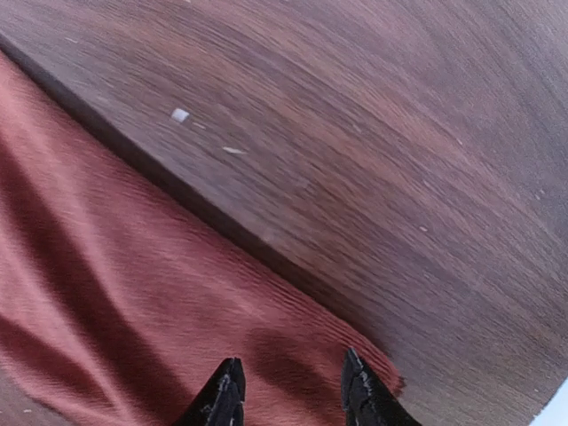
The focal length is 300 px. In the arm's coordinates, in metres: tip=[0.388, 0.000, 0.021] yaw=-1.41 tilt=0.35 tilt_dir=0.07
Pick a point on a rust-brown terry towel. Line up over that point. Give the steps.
Rust-brown terry towel: pixel (127, 299)
Spot straight below the gripper: (292, 358)
Offset right in the image ≈ -0.062 m
Offset up in the image ≈ 0.021 m
Image right, in the arm's axes = (cos(yaw), sin(yaw)) = (cos(-1.41), sin(-1.41)) = (0.160, -0.987)
Image up, in the arm's axes = (-sin(yaw), cos(yaw)) = (0.987, 0.160)
Move = offset right × image right + offset up × image up = -0.062 × (0.160, -0.987) + 0.021 × (0.987, 0.160) = (0.011, 0.065) m
Target = tip + move = (0.388, 0.000) + (0.011, 0.065) = (0.399, 0.065) m
Distance to move = √(0.011² + 0.065²) = 0.066 m
Already lined up (within 0.02 m)? 0.066 ≥ 0.02, so no
